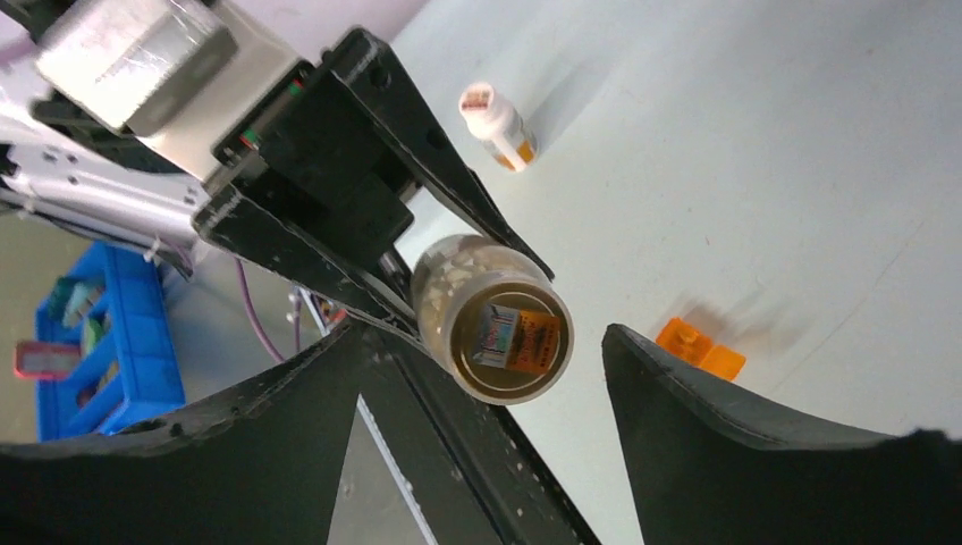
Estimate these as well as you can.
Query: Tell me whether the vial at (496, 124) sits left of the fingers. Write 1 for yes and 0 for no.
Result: 0
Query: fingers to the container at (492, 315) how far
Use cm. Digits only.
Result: 1.1
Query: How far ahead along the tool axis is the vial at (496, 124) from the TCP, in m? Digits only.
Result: 0.336
